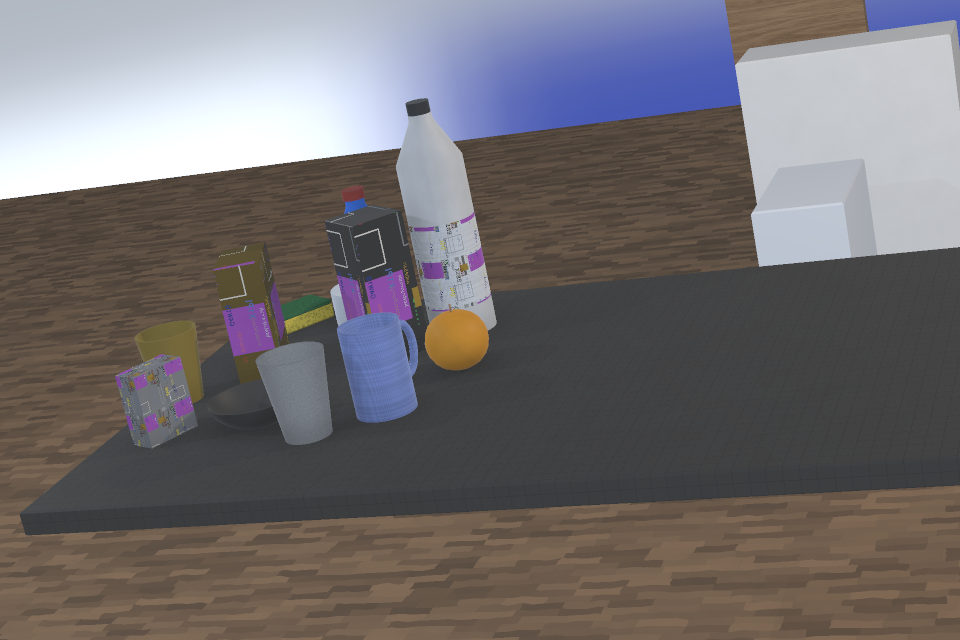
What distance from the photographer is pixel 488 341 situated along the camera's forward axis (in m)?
2.32

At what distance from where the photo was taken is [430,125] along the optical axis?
2.39 metres

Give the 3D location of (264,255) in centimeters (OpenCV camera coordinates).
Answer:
(-28.2, -8.5, 245.0)

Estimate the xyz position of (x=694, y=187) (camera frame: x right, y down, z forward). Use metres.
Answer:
(0.664, -0.410, 5.785)

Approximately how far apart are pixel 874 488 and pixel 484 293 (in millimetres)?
762

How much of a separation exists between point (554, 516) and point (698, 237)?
1825 mm

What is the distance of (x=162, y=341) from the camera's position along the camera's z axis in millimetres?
2366

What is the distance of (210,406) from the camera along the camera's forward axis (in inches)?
89.96

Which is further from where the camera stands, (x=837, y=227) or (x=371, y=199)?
(x=371, y=199)

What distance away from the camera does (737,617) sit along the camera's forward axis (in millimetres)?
3047

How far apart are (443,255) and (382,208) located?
0.10 meters

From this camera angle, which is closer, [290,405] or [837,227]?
[290,405]

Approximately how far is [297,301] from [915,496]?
1286 mm

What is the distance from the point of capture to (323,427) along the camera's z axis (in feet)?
7.15

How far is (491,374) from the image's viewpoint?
7.494 feet

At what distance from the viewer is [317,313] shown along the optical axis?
8.685 ft

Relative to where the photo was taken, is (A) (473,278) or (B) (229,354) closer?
(A) (473,278)
